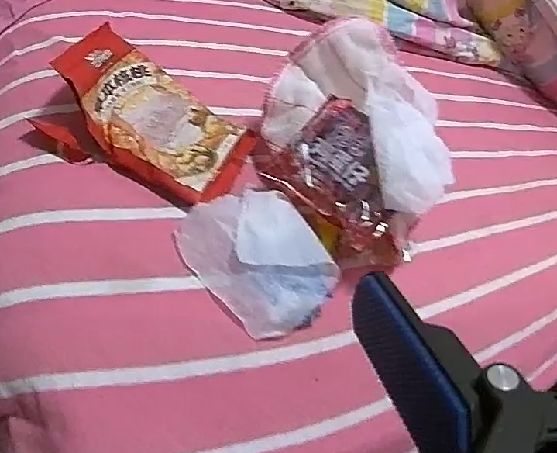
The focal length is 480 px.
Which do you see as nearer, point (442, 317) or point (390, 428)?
point (390, 428)

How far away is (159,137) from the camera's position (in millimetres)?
407

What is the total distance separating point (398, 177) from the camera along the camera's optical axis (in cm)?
36.2

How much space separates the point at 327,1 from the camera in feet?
2.340

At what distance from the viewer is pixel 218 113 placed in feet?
1.622

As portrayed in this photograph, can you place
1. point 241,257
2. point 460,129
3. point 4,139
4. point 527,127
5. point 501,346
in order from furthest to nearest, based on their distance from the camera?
1. point 527,127
2. point 460,129
3. point 501,346
4. point 4,139
5. point 241,257

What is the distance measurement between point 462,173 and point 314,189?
1.026 feet

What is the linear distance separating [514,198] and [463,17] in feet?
1.448

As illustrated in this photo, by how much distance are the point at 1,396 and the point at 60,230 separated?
139 mm

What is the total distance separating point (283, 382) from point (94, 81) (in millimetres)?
305

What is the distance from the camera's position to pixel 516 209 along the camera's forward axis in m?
0.613

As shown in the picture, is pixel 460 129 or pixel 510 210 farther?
pixel 460 129

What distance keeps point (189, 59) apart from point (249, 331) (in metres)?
0.348

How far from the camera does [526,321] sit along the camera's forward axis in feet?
1.634

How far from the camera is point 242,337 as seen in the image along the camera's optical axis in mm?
353

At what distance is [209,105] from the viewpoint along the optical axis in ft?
1.632

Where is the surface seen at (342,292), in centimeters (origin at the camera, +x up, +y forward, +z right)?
(-5.8, 41.3, 5.7)

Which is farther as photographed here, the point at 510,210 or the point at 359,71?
the point at 510,210

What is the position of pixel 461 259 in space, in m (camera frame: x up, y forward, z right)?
(-0.042, 0.500, 0.203)

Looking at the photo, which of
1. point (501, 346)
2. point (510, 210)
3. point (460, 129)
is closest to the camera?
point (501, 346)

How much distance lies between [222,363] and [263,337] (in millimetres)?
37

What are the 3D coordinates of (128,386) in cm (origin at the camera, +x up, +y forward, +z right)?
(-11.2, 30.2, -9.6)

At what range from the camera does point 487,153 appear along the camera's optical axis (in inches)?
26.99
